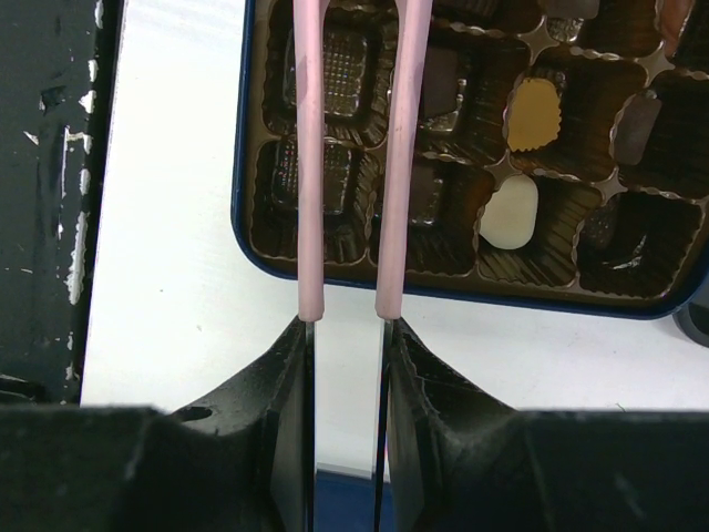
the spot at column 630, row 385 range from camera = 11 in
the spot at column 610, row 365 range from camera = 11 in
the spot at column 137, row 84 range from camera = 8 in
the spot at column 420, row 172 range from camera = 8 in
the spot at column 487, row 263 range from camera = 8 in
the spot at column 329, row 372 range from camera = 10 in
